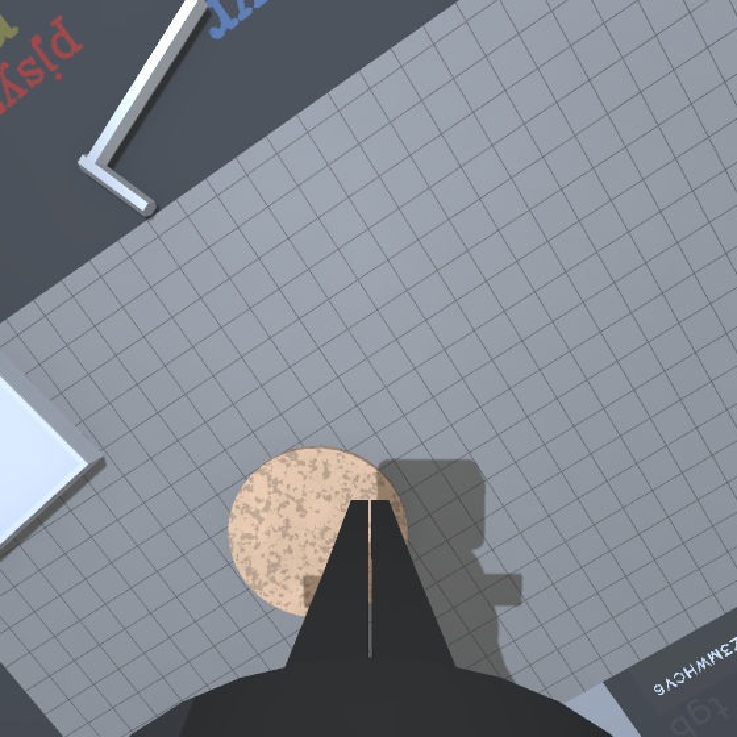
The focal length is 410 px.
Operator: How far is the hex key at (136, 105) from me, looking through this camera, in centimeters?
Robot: 17.8 centimeters.
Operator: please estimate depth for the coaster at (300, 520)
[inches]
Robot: 8.0 inches.
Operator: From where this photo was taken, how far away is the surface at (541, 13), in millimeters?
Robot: 179 millimeters.
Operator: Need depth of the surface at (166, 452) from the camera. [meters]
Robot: 0.203 meters.
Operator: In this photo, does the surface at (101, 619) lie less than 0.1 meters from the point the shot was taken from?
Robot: No.
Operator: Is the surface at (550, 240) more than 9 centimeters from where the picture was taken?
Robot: Yes.
